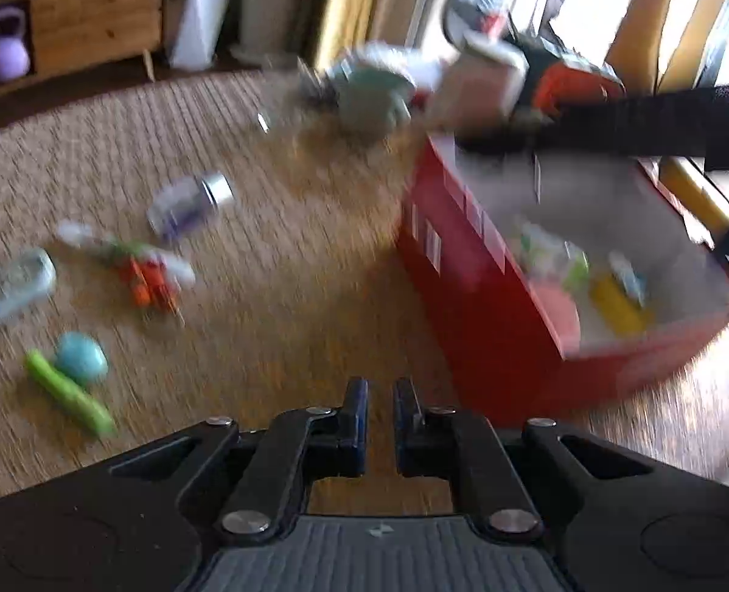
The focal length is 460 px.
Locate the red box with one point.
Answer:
[470,294]

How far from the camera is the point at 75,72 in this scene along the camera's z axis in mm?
1373

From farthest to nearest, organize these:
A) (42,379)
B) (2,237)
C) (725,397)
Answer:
1. (725,397)
2. (2,237)
3. (42,379)

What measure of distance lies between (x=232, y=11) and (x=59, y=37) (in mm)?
791

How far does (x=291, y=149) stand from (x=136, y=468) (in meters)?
0.46

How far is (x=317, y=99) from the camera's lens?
56.8 centimetres

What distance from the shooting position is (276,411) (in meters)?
0.29

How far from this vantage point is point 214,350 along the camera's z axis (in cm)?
30.6

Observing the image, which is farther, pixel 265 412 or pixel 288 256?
pixel 288 256

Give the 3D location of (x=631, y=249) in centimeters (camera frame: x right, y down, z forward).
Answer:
(30.0, -5.1, 45.0)

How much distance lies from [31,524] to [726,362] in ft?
1.95

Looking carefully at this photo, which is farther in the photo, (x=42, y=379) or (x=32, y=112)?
(x=32, y=112)

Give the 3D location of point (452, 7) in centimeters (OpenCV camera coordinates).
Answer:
(39.2, -131.2, 175.6)

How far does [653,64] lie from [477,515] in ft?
4.05

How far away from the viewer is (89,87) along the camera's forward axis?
4.447ft

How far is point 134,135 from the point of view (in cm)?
45.6

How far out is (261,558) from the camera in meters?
0.05

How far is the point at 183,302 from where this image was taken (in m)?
0.33
